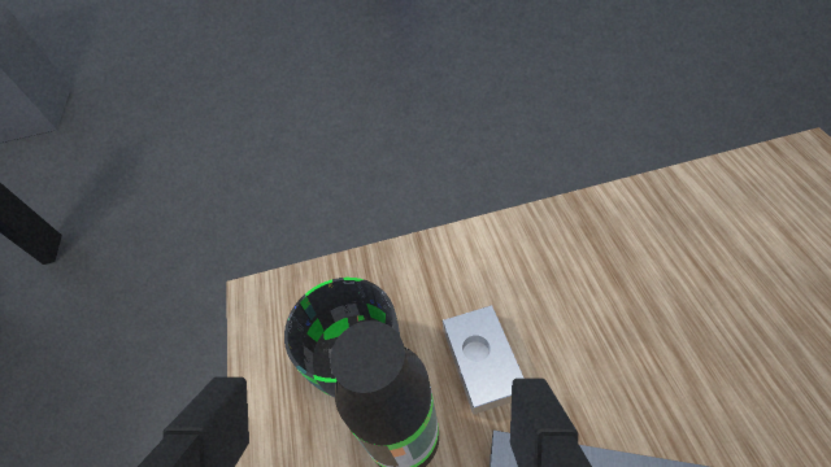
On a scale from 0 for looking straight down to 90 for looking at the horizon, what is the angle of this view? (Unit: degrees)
37
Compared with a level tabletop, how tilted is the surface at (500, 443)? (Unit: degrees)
10
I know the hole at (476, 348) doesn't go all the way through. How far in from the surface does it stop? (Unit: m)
0.010
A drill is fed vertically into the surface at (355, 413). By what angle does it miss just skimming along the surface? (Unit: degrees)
20
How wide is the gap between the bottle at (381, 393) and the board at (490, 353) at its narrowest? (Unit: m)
0.023
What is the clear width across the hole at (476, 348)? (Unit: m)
0.018
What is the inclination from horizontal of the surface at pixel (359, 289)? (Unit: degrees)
89
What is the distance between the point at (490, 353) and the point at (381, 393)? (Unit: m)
0.134
